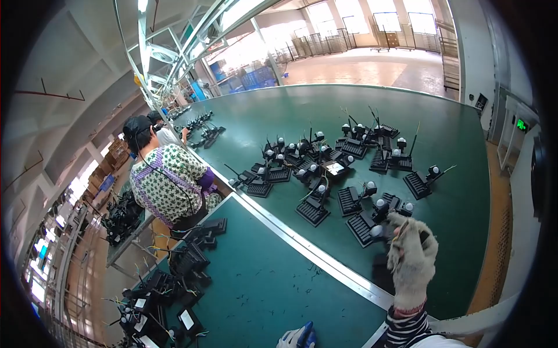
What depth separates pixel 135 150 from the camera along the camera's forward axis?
701 mm

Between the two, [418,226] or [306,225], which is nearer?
[418,226]

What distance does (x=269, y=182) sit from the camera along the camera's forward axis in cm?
76.5

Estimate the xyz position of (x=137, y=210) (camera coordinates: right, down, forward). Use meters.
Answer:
(-1.056, 0.261, 1.067)

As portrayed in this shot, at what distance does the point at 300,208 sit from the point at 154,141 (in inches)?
30.79

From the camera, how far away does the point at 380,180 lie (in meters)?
0.58

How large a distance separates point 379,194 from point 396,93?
90.5 cm

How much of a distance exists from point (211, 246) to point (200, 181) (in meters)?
0.37

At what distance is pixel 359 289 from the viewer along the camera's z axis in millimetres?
347

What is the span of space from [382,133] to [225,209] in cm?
79.1

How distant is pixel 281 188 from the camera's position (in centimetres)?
74.5

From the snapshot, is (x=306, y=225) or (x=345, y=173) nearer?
(x=306, y=225)

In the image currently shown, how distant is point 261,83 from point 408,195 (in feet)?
16.72

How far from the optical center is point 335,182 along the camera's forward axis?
666 millimetres

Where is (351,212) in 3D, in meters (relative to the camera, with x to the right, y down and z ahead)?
(0.244, 0.110, 0.516)

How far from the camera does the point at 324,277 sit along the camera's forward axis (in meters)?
0.41

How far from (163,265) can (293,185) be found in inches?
25.35

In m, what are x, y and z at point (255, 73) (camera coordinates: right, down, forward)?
(-0.513, -2.823, 4.260)

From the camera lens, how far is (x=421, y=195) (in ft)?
1.44

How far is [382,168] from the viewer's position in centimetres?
58.5

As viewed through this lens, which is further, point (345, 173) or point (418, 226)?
point (345, 173)

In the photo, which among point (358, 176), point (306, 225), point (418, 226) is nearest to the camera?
point (418, 226)

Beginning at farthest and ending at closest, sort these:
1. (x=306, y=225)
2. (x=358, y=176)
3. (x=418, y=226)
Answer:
(x=358, y=176)
(x=306, y=225)
(x=418, y=226)
